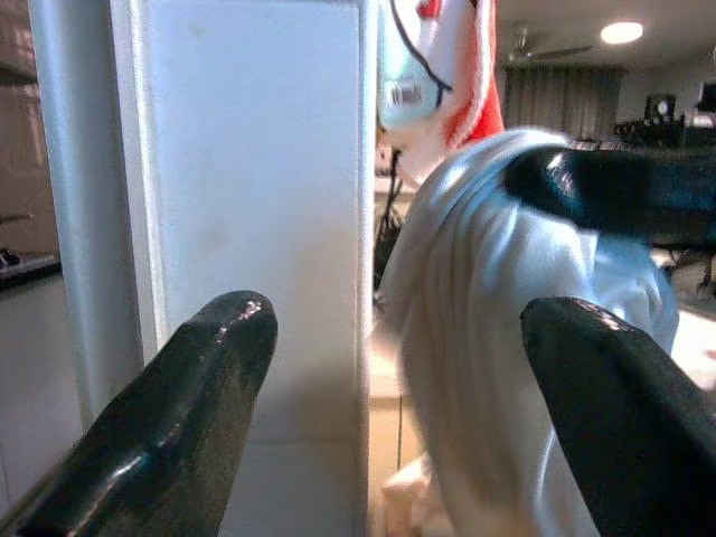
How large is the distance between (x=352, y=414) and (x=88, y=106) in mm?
254

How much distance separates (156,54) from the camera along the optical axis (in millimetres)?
255

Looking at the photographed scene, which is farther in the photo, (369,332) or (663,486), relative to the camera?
(369,332)

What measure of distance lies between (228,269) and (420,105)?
35.9cm

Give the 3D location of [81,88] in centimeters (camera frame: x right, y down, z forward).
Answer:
(-15.3, -9.8, 24.7)

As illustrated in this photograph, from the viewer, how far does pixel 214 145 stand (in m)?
0.270

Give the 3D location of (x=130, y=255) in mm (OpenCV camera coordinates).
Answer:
(-137, -8, 270)

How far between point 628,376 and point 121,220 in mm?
269

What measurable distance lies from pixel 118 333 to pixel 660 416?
288mm

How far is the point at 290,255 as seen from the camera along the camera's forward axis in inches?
11.43

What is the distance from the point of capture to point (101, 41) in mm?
245

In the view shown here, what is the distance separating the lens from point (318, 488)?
345 millimetres

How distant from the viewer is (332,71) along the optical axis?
269 mm

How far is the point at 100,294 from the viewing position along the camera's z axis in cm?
27.1

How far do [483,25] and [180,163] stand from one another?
1.287ft

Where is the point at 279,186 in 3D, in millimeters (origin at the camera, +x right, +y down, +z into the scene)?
(-51, -51, 280)

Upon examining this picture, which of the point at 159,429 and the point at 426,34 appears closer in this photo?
the point at 159,429

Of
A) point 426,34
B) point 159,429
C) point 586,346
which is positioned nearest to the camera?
point 159,429

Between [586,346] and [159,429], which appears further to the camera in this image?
[586,346]

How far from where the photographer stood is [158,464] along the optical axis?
5.6 cm

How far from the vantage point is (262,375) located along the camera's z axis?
0.093m

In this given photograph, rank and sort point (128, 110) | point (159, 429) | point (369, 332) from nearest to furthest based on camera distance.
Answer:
point (159, 429) < point (128, 110) < point (369, 332)

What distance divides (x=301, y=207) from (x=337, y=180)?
2.8 cm
